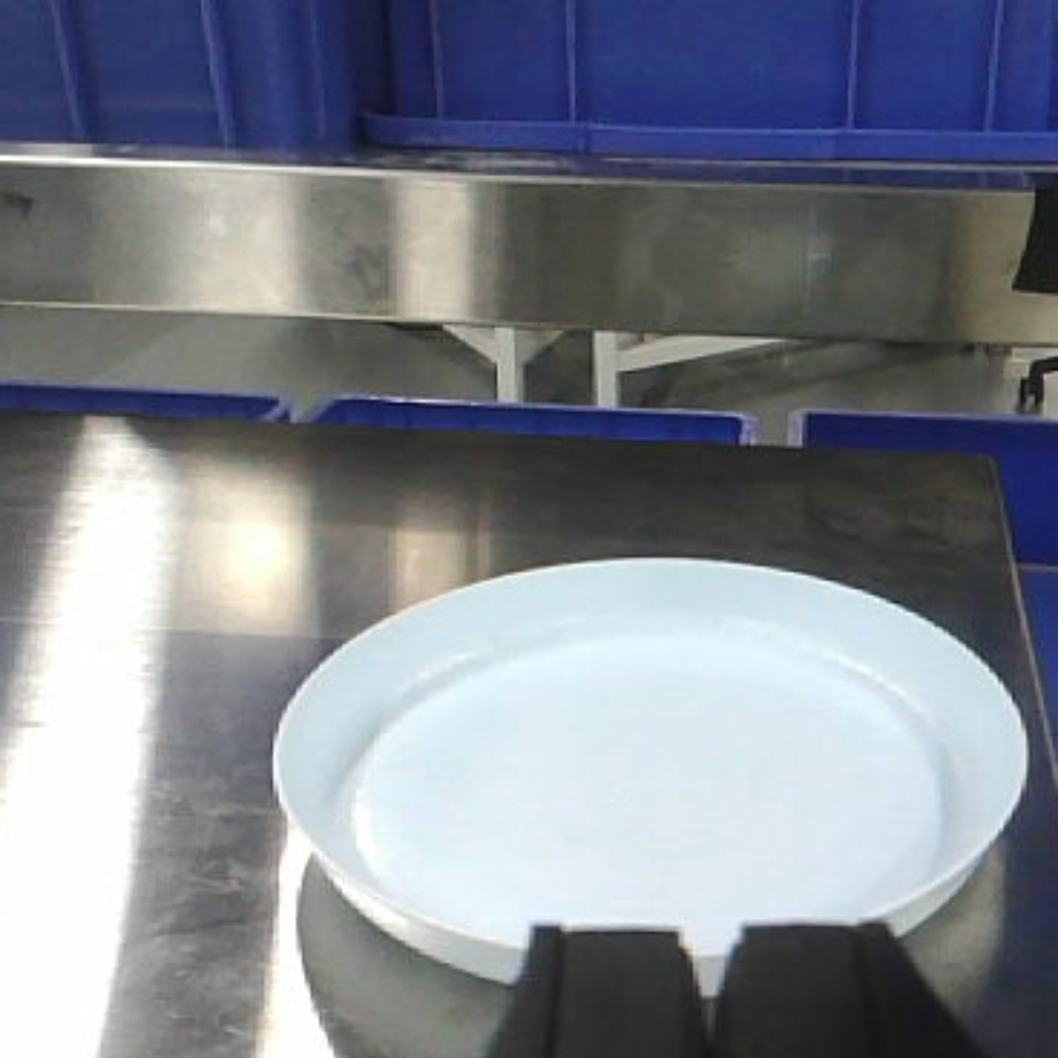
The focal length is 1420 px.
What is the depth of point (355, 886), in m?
0.30
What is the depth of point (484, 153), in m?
0.67
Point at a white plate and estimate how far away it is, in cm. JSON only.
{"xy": [705, 751], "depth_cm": 38.2}
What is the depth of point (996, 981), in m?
0.31
